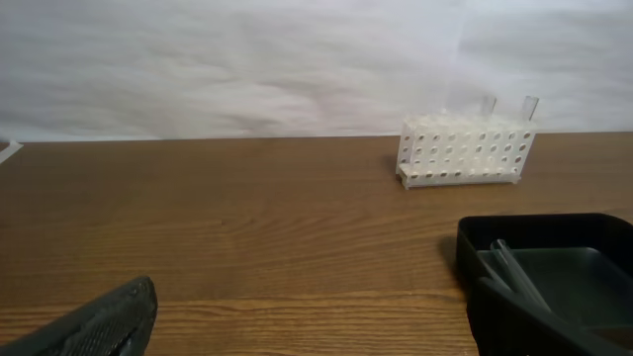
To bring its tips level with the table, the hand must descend 7 inches.
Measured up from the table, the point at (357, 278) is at 0 inches.
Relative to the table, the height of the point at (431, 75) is 5 inches.
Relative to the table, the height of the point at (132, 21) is 8 inches.
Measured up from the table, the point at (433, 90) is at 4 inches.
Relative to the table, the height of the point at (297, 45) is 7 inches.
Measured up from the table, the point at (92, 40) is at 7 inches.
